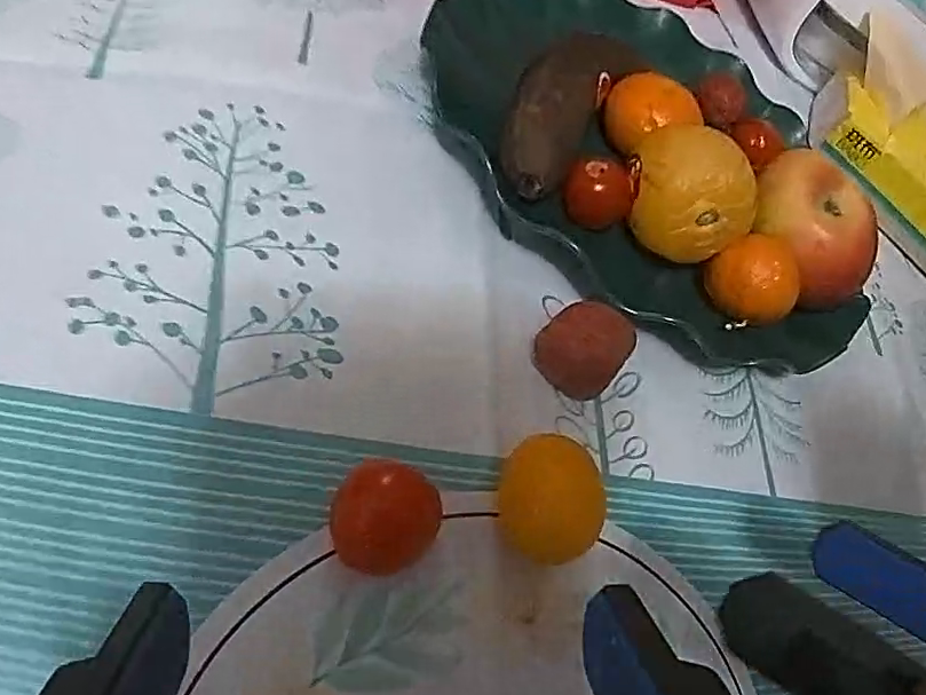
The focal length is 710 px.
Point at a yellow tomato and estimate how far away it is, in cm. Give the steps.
Position in the image: (548, 500)
Opposite edges: (551, 433), (551, 566)
Apparent span = 566 - 433 = 133 px
True span: about 3.7 cm
Depth = focal length * true span / apparent span = 710 * 3.7 / 133 = 19.8 cm
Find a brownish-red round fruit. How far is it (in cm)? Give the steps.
Position in the image: (585, 348)
Opposite edges: (553, 387), (612, 308)
Apparent span = sqrt((612 - 553)^2 + (387 - 308)^2) = 99 px
True span: about 3.2 cm
Depth = focal length * true span / apparent span = 710 * 3.2 / 99 = 22.9 cm
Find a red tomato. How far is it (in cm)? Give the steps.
Position in the image: (384, 516)
Opposite edges: (366, 573), (403, 463)
Apparent span = sqrt((403 - 366)^2 + (573 - 463)^2) = 116 px
True span: about 3.0 cm
Depth = focal length * true span / apparent span = 710 * 3.0 / 116 = 18.4 cm
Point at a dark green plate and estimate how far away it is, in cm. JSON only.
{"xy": [474, 29], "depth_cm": 28.2}
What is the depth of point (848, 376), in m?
0.29
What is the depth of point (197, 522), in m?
0.18
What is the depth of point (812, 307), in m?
0.27
